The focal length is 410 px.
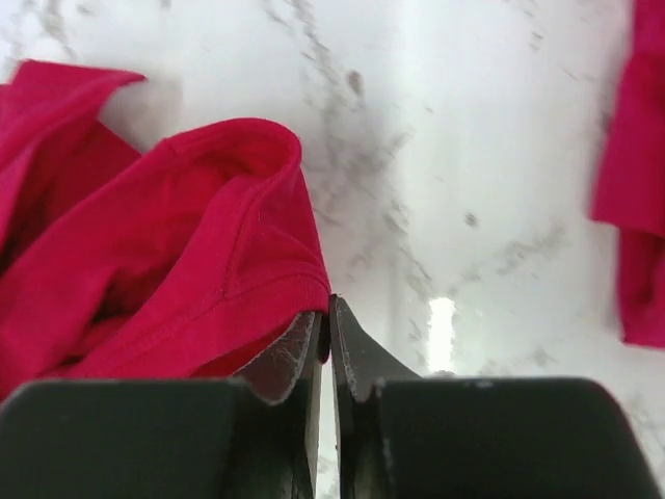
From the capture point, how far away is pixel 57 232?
208mm

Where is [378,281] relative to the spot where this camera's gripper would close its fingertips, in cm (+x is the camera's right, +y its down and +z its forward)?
(2.7, -0.5, 6.6)

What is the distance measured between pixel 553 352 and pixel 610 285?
0.143 ft

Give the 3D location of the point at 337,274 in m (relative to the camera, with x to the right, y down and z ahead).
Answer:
(0.003, 0.013, 0.218)

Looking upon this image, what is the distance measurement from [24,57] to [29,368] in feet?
0.607

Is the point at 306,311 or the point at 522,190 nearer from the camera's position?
the point at 306,311

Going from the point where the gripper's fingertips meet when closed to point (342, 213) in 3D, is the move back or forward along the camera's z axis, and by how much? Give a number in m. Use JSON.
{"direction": "forward", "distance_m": 0.069}

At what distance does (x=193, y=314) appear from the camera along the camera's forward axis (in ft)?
0.551

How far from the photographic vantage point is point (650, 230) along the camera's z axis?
175 mm

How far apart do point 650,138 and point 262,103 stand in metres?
0.187

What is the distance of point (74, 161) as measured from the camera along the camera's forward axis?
0.745ft

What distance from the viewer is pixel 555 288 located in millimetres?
203

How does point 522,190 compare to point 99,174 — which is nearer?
point 522,190

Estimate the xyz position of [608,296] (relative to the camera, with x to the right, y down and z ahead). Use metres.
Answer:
(0.138, 0.023, 0.199)

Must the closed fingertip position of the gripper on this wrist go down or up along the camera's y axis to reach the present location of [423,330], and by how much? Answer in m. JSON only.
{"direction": "down", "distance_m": 0.021}

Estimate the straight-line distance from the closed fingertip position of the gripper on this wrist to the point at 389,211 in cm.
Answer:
8.4

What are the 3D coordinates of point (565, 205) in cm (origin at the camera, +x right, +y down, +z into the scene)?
(11.8, -2.3, 20.2)

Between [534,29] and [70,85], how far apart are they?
24.7 cm

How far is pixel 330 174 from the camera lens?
219 millimetres

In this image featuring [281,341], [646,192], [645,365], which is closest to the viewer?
[281,341]

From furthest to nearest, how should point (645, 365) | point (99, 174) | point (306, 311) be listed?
point (99, 174)
point (645, 365)
point (306, 311)

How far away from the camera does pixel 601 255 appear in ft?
0.655

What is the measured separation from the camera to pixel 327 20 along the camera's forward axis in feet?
0.718

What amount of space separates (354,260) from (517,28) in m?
0.145

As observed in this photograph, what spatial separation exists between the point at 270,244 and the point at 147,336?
6.9 centimetres

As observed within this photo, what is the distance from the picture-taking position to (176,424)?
0.105 ft

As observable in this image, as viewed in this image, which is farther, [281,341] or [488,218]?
[488,218]
